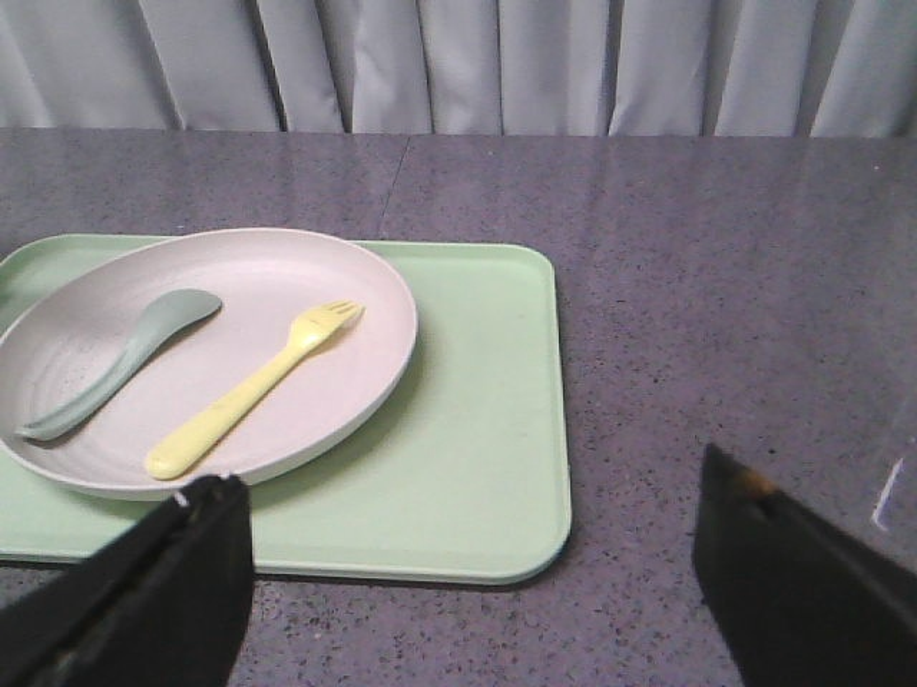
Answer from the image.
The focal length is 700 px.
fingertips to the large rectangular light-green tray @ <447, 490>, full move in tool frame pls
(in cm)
0.7 cm left, 11.9 cm down, 18.8 cm forward
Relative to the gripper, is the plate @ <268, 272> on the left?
yes
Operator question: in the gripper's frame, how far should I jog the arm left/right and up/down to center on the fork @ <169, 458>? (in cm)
14.5 cm left, 11.3 cm down
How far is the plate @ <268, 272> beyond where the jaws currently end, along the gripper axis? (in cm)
35.5 cm
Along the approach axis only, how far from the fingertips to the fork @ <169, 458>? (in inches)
8.1 in
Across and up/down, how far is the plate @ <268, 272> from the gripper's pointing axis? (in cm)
12.9 cm left, 6.0 cm down
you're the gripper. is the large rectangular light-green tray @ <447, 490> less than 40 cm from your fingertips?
yes
